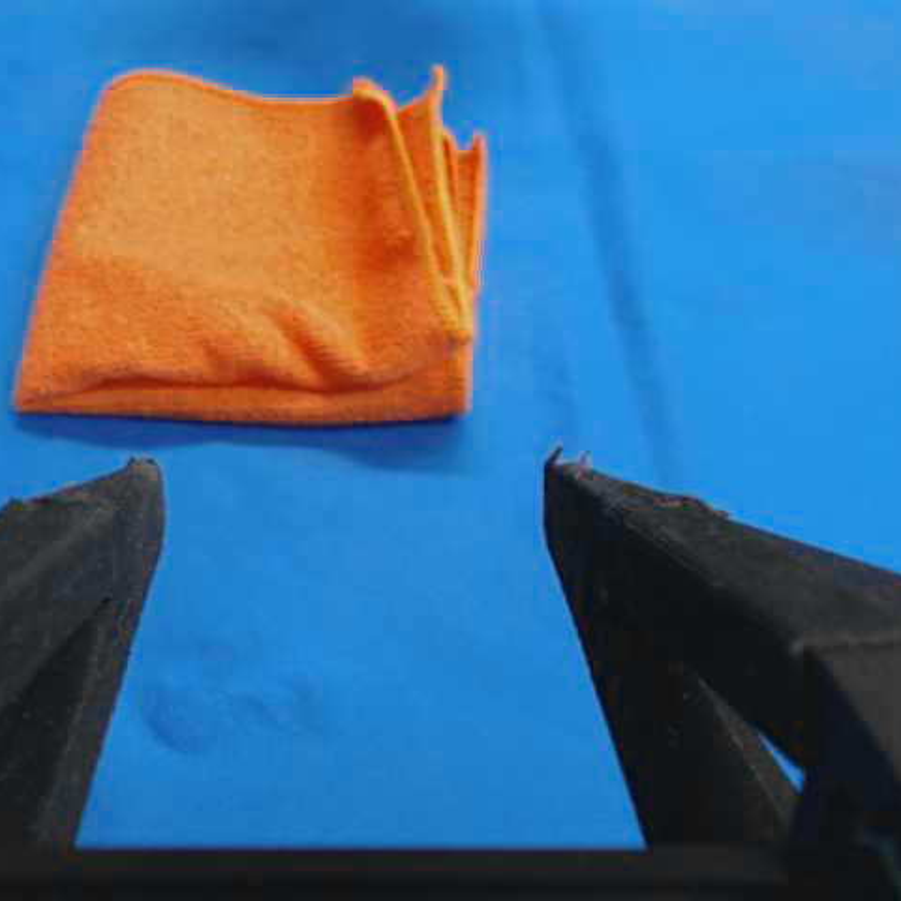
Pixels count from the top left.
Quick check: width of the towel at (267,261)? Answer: That'd be about 14.8 cm.
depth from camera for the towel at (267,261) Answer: Roughly 41.2 cm.
